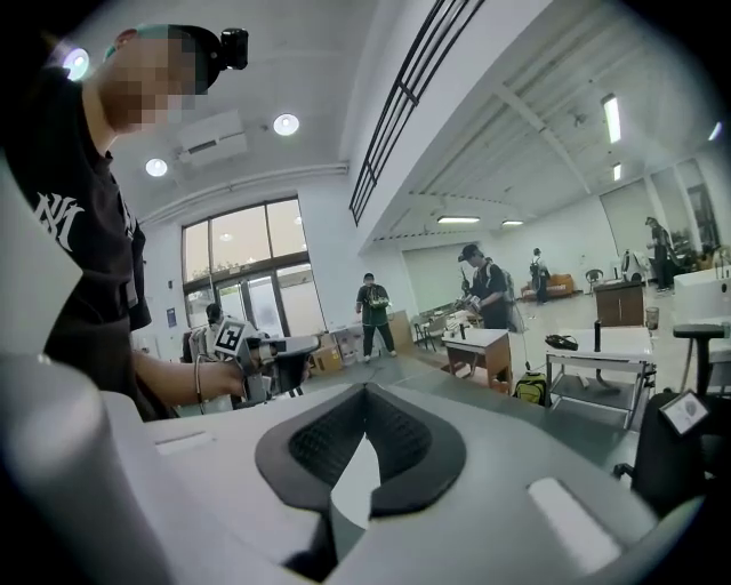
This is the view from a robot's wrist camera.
Prompt: What distance is there between the surface at (299,237) and the surface at (464,384)? Use a full sentence.
Response: Taking depth into account, the surface at (299,237) and the surface at (464,384) are 4.50m apart.

Prompt: What distance is there between the surface at (241,227) and the surface at (432,386)? Use a full sentence.
Response: Taking depth into account, the surface at (241,227) and the surface at (432,386) are 5.30m apart.

Prompt: What distance is there between the surface at (284,179) and the surface at (321,194)? Use a full sentence.
Response: Taking depth into account, the surface at (284,179) and the surface at (321,194) are 1.03m apart.

Prompt: Distance from camera: which is greater, the surface at (241,227) or the surface at (366,371)? Use a full sentence.
Response: Looking at the surface at (241,227) and the surface at (366,371), the one further back is the surface at (241,227).

Prompt: Do you think the surface at (464,384) or the surface at (321,194) is closer to the camera? Use a full sentence.
Response: Of the surface at (321,194) and the surface at (464,384), the one nearer the lens is the surface at (464,384).

Prompt: Is it the surface at (432,386) or the surface at (299,237) that's closer to the camera? Use a full sentence.
Response: In the comparison between the surface at (432,386) and the surface at (299,237), the closer to the camera is the surface at (432,386).

